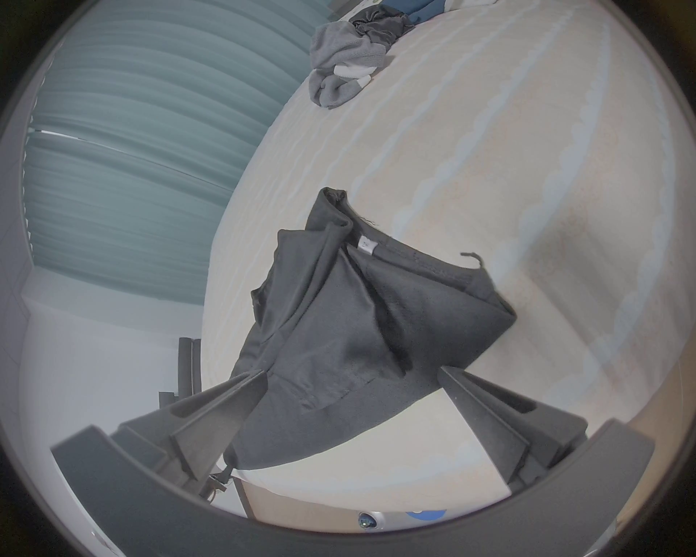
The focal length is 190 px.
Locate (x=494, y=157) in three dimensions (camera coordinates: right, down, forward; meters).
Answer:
(0.105, -0.086, 0.098)

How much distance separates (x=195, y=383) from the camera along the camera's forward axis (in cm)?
151.7

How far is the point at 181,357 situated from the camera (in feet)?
5.153

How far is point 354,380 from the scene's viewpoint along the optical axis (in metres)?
0.130

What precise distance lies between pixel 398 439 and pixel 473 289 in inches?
4.43

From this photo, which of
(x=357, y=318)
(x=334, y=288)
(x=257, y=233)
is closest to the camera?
(x=357, y=318)

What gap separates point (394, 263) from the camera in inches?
5.59

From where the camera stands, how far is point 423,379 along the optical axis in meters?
0.098

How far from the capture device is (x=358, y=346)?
0.439ft

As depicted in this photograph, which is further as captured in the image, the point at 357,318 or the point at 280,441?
the point at 280,441

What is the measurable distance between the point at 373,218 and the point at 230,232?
747 millimetres

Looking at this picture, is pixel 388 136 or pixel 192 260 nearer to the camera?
pixel 388 136

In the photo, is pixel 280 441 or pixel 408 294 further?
pixel 280 441

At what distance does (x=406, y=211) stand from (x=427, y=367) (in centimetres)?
11.5

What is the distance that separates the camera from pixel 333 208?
0.186 meters

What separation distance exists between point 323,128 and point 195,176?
4.940 ft

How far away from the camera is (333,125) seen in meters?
0.270

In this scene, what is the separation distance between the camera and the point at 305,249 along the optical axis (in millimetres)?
216

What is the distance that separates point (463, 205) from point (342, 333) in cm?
13.1

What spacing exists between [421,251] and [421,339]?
62 mm

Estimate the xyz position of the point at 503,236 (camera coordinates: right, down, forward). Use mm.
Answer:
(93, -25, 91)

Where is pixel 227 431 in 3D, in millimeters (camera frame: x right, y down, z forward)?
(-48, 61, 54)

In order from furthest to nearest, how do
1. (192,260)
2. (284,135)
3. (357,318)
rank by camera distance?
(192,260)
(284,135)
(357,318)
